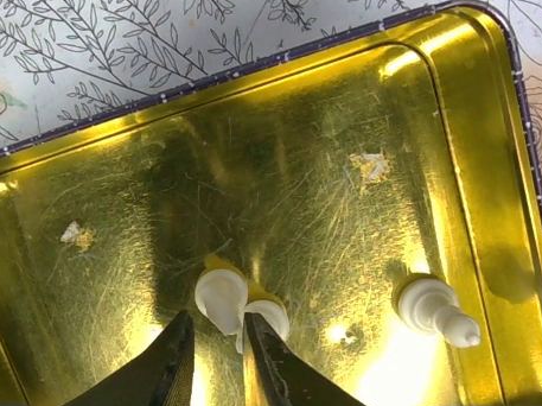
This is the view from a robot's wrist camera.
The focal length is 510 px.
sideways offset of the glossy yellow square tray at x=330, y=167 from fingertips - Right by 0.037 m
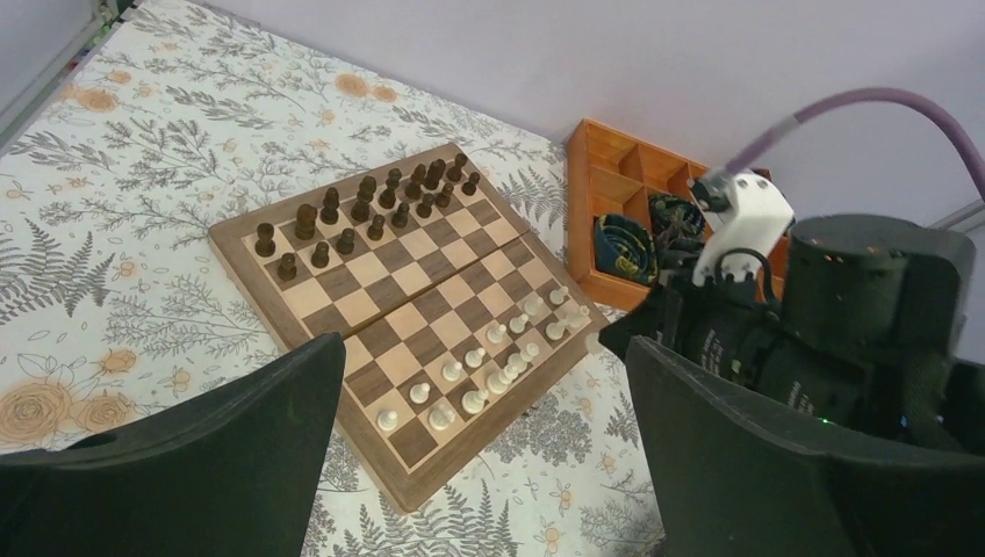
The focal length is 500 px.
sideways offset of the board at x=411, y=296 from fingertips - Left by 0.076 m
